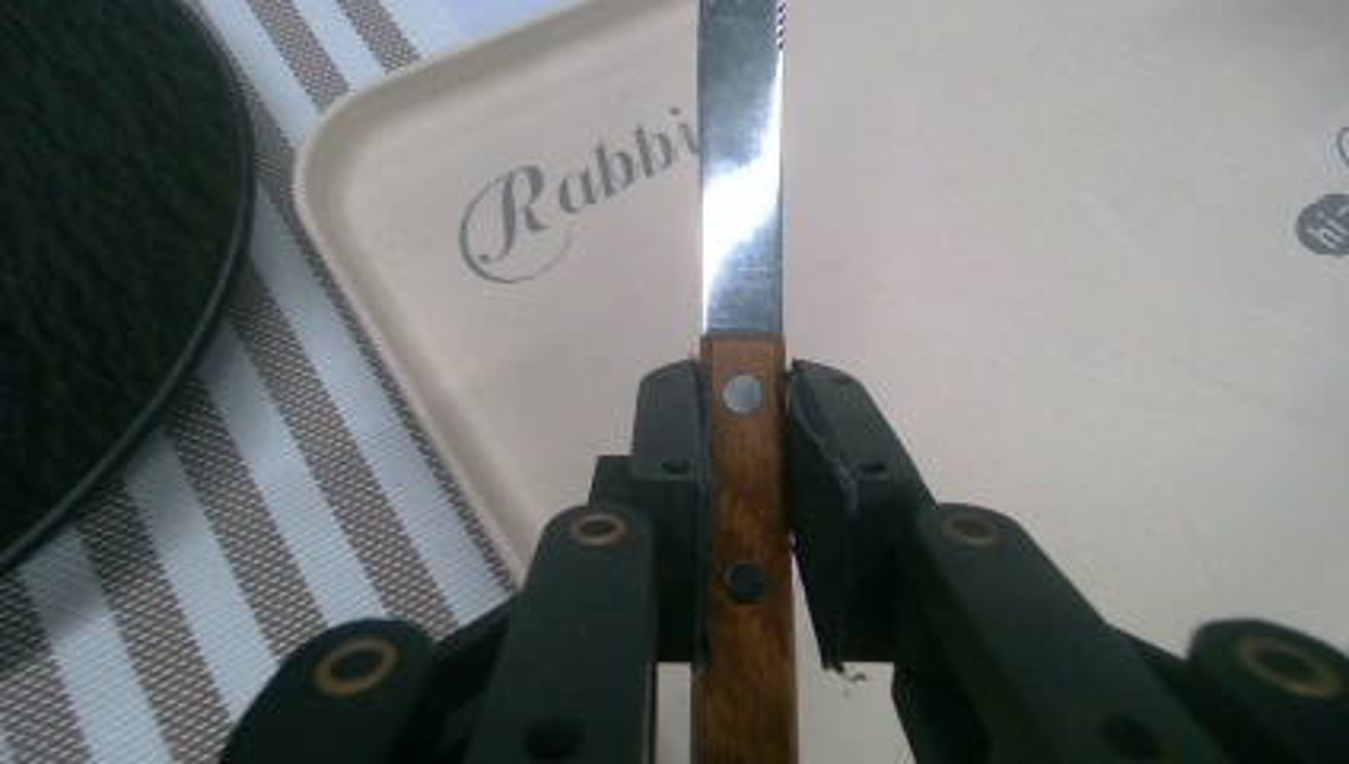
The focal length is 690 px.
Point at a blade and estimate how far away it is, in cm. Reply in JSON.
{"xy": [736, 300], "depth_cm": 9.9}
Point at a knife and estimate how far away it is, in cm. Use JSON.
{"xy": [746, 676], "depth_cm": 8.6}
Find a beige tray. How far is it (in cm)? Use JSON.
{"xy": [1064, 167], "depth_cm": 21.6}
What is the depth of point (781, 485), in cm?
9.1
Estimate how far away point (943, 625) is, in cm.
6.0
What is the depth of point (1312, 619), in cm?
16.8
